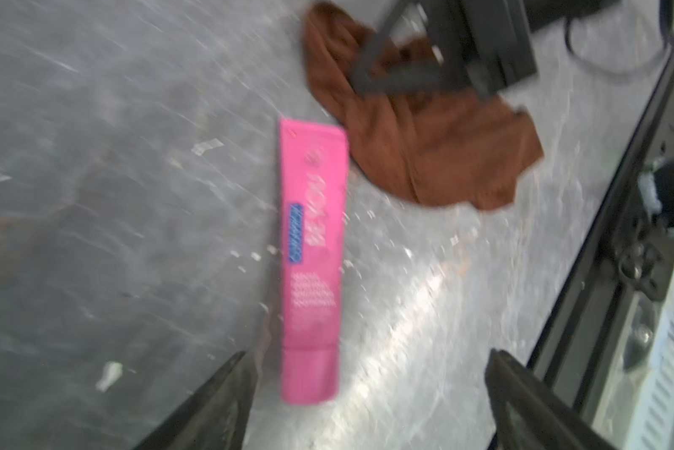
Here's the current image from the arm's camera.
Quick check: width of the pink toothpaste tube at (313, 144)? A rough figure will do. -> 3 cm.
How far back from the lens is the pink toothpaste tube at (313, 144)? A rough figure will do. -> 18 cm.
